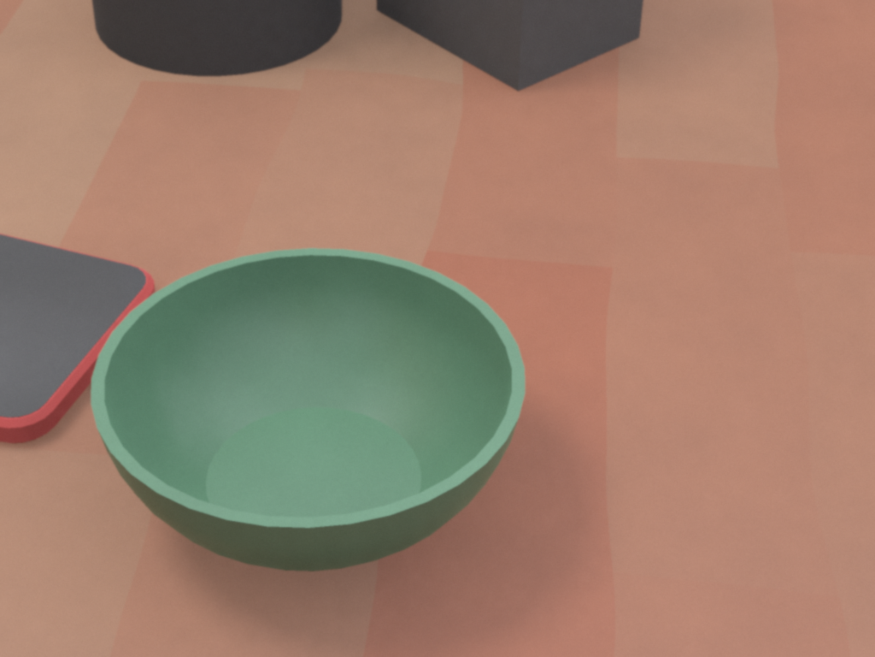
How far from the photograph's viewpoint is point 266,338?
16.37 inches

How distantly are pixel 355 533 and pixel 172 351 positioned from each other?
3.37 inches

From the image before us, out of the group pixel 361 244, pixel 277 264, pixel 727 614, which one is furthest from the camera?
pixel 361 244

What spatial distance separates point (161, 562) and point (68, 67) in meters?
0.237

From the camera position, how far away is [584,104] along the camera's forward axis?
1.783 feet

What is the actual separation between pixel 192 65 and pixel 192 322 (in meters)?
0.171

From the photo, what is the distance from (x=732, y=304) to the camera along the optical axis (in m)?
0.459

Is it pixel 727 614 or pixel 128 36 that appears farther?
pixel 128 36

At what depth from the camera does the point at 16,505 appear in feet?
1.287

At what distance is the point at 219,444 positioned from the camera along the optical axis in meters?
0.404

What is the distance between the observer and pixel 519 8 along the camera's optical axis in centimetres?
53.0

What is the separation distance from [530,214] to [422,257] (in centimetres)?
3.9

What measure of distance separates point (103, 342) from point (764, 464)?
0.565 feet

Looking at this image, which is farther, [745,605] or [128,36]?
[128,36]

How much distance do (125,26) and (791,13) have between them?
238mm

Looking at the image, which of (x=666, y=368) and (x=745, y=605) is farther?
(x=666, y=368)

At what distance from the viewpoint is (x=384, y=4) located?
0.587 metres

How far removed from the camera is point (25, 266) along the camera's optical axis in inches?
17.86

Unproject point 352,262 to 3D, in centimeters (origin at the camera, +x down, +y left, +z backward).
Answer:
(-1.7, 2.1, -41.2)

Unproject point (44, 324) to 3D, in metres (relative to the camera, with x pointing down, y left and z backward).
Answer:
(-0.001, 0.104, -0.434)

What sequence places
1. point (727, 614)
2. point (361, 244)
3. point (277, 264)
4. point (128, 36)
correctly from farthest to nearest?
point (128, 36) > point (361, 244) > point (277, 264) > point (727, 614)

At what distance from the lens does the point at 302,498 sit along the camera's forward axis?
0.390 m

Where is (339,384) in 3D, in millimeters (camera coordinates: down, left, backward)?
(14, 25, -417)
